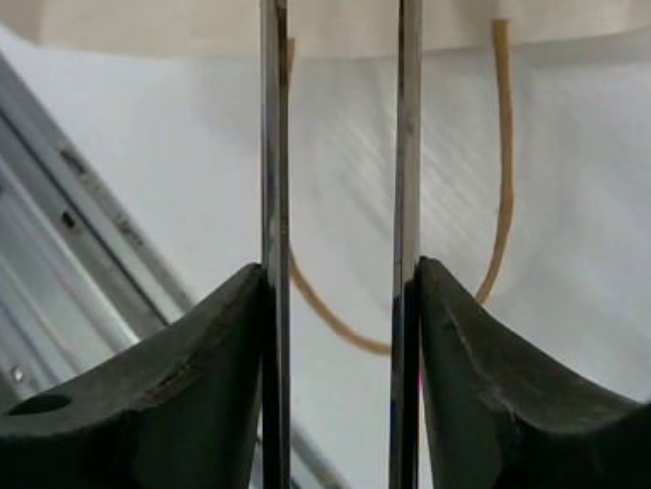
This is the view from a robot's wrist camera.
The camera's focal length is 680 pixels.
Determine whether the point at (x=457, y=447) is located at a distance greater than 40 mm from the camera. yes
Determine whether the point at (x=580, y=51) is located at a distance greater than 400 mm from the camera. no
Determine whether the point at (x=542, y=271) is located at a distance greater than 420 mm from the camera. no
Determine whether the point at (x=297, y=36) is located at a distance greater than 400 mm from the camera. no
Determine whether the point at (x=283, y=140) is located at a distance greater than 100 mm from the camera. yes
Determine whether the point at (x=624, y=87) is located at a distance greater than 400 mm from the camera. no
